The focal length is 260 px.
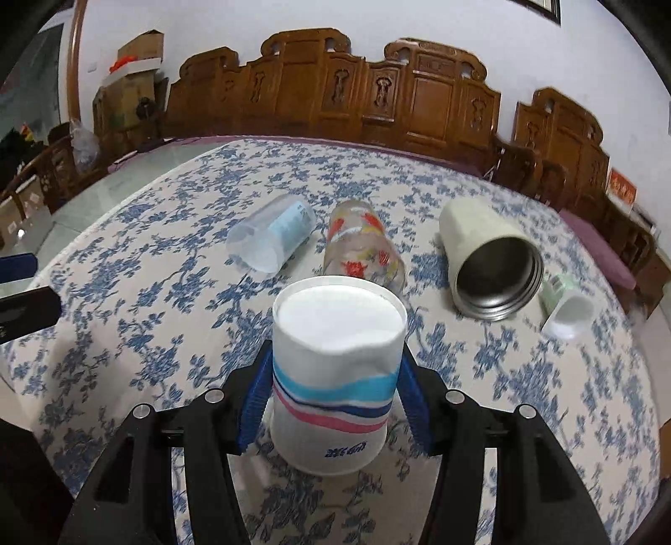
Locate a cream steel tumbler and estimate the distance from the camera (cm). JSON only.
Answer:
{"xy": [491, 260], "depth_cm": 21.9}

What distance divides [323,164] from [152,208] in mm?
345

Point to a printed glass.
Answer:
(361, 247)

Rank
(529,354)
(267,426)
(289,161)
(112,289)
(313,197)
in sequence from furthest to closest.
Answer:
(289,161) > (313,197) > (112,289) > (529,354) > (267,426)

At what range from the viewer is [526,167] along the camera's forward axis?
23.33 inches

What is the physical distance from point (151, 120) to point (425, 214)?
1899mm

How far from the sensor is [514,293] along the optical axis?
0.209 m

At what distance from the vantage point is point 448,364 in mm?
182

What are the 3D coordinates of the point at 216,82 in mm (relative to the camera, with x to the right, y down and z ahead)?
(-746, -1271, 1142)

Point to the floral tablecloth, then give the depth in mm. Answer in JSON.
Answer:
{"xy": [147, 294], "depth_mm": 210}

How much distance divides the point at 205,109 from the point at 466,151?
1.571 m

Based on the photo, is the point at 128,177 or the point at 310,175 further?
the point at 128,177

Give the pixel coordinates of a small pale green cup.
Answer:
(566,306)

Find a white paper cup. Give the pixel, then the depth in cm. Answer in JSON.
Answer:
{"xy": [336, 377], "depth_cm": 8.4}

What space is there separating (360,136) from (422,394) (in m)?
1.313

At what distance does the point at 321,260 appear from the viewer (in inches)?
10.38

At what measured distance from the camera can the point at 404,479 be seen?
119 mm

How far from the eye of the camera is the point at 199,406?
0.226 feet

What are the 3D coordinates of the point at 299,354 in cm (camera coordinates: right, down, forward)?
(-1.2, 2.4, 8.4)

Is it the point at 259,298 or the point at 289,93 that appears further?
the point at 289,93

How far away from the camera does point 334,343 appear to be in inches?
3.29

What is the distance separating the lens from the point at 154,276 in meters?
0.227

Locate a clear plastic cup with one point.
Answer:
(273,239)
